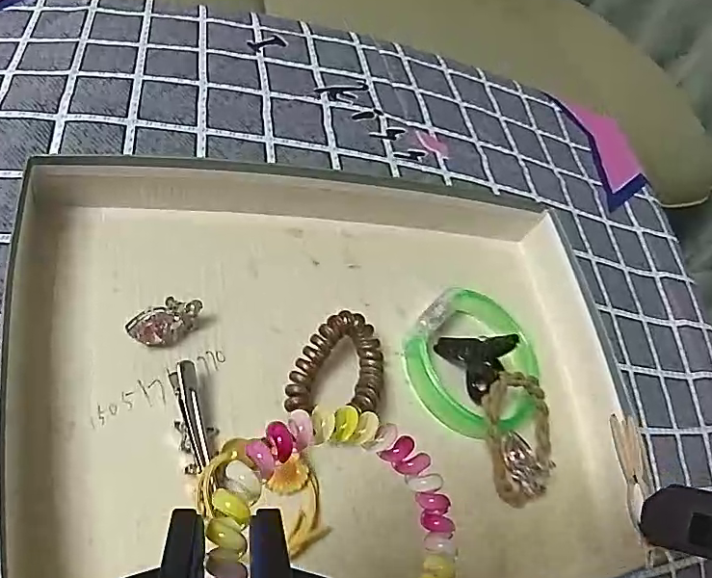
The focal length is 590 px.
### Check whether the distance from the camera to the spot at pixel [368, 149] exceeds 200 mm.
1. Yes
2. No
1.

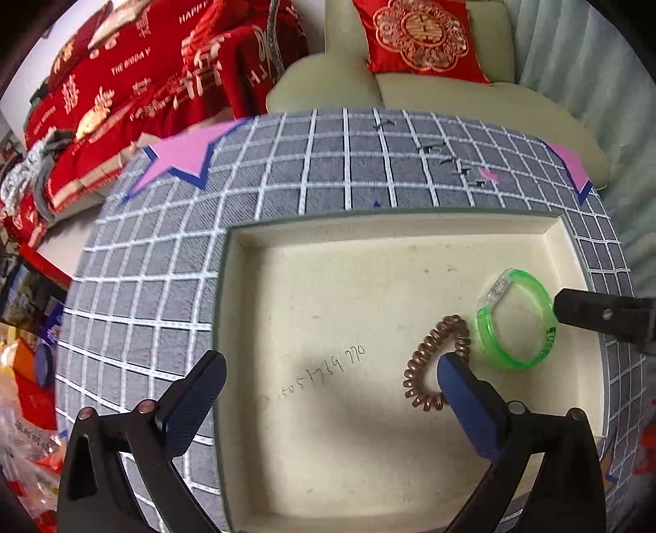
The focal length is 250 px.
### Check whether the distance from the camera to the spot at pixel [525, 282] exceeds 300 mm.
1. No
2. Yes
1.

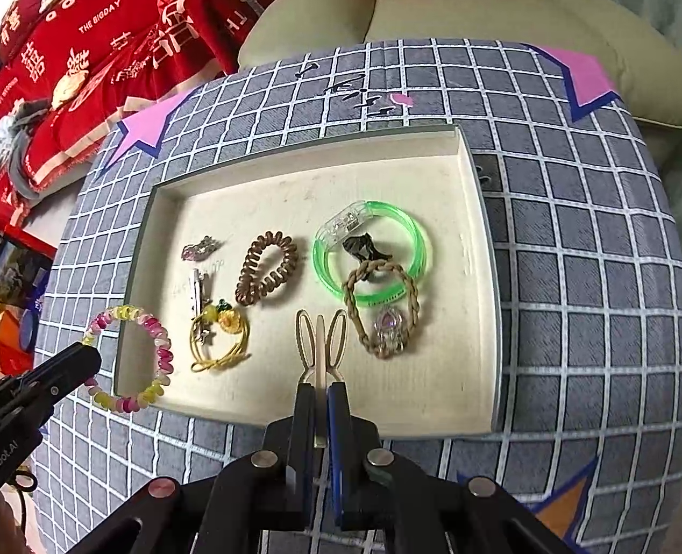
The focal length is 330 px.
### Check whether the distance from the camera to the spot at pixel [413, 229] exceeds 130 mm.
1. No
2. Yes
2.

